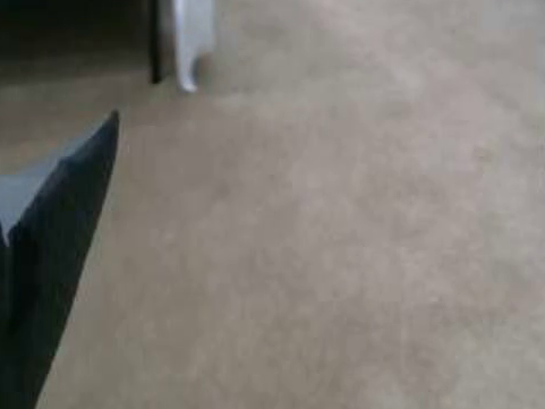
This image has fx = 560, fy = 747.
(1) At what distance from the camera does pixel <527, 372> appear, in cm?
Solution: 79.9 cm
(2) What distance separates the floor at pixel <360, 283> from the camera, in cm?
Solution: 90.6 cm
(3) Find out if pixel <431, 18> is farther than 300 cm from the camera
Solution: No
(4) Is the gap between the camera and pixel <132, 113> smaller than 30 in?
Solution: No
